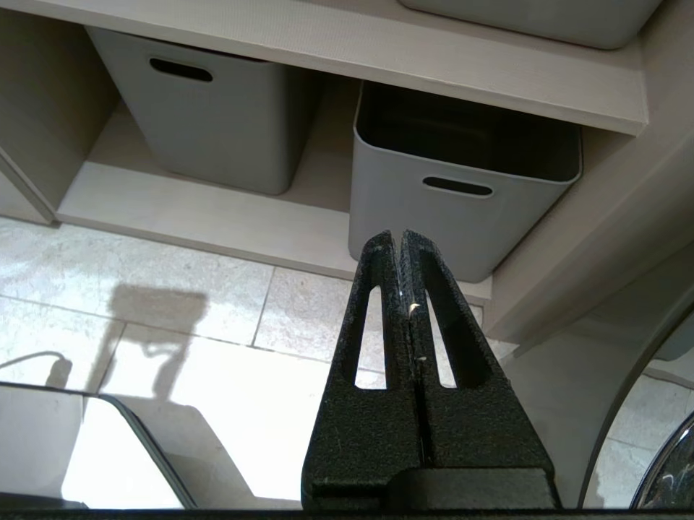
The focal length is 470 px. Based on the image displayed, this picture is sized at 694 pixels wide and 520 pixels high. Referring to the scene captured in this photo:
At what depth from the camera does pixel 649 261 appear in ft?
1.526

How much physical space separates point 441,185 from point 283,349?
0.366 m

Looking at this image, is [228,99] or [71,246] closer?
[228,99]

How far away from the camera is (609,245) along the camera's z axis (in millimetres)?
466

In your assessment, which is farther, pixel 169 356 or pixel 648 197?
pixel 169 356

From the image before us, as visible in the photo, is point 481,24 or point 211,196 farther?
point 211,196

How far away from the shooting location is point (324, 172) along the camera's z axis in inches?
32.77

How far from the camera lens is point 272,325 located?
75.3 centimetres

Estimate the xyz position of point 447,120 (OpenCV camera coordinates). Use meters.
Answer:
(0.166, -0.232, 0.775)

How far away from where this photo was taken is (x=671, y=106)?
0.369m

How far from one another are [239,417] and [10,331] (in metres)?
0.375

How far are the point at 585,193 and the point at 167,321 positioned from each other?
618 mm

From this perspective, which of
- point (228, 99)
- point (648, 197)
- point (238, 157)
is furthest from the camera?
point (238, 157)

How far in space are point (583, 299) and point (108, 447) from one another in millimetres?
547

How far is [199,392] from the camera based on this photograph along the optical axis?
70.5 cm

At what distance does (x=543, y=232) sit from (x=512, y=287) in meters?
0.105

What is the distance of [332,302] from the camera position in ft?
2.531

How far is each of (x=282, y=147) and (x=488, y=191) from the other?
0.317 meters

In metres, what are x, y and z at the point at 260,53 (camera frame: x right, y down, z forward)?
(-0.075, -0.181, 0.410)

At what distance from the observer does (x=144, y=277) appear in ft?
2.526

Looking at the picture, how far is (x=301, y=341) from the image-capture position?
746 millimetres

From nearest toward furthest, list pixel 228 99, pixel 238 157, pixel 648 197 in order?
pixel 648 197 < pixel 228 99 < pixel 238 157

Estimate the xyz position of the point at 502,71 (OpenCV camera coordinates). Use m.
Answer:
(0.137, -0.167, 0.408)
